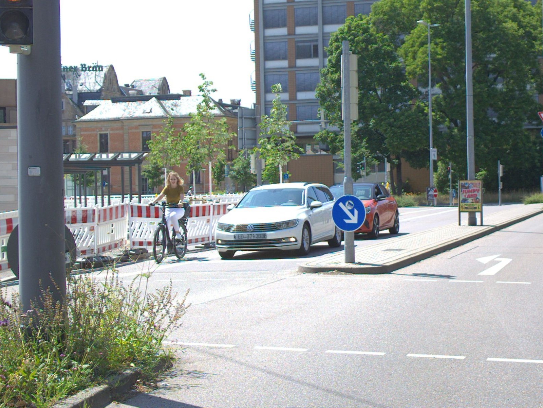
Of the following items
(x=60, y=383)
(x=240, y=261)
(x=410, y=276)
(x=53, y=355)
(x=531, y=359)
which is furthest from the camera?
(x=240, y=261)

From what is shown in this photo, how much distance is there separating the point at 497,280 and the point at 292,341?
23.2ft

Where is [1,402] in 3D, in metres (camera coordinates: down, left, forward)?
(1.08, 1.49, 6.41)

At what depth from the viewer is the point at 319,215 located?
23.7 m

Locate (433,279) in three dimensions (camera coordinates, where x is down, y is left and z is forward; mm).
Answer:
(1137, -2457, 17630)

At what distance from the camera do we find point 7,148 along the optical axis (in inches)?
1045

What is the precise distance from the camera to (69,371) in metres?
7.58

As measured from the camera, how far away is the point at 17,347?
7.69 m

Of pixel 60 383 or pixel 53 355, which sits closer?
pixel 60 383

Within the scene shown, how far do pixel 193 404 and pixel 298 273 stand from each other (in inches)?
439

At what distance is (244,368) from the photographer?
31.5ft

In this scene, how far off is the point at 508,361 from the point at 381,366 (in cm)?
115

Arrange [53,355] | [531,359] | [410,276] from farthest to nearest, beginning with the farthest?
[410,276] > [531,359] > [53,355]

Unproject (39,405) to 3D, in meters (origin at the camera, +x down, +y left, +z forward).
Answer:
(1.23, 1.42, 7.15)

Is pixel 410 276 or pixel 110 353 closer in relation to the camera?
pixel 110 353

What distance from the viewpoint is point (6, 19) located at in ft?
27.1

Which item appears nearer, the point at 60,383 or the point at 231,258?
the point at 60,383

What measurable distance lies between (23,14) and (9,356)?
249 cm

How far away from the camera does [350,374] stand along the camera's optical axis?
9.26 m

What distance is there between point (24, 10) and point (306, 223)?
15.0m

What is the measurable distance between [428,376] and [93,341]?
8.75 ft

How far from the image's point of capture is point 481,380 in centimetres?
900

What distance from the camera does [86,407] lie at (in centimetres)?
732
